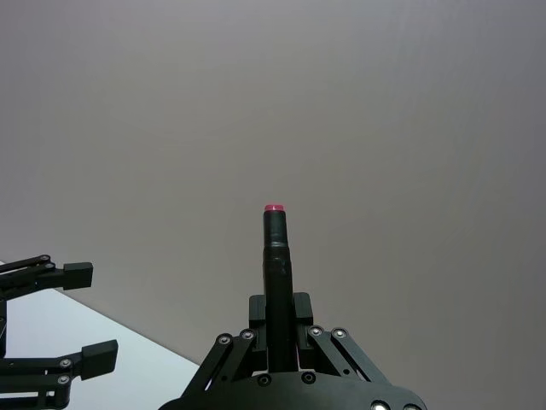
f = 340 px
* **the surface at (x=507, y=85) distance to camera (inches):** 11.8
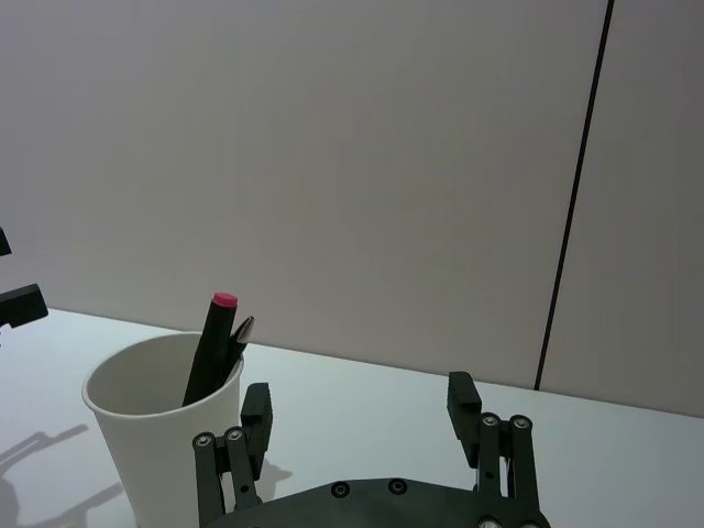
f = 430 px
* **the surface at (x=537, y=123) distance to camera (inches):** 13.4
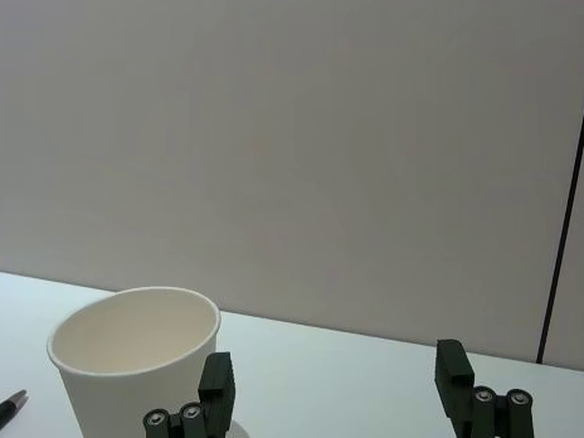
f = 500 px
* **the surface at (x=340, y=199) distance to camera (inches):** 16.6
